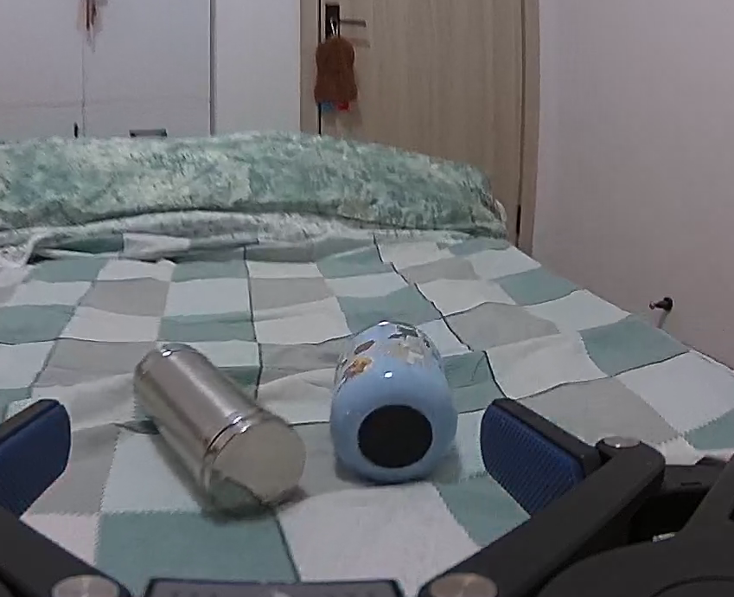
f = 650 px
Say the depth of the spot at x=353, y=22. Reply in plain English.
That's 2.09 metres.
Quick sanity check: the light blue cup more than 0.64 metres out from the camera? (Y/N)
N.
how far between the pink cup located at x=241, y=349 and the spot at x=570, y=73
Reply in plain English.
There isn't a pink cup in this view.
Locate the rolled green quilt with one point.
x=73, y=188
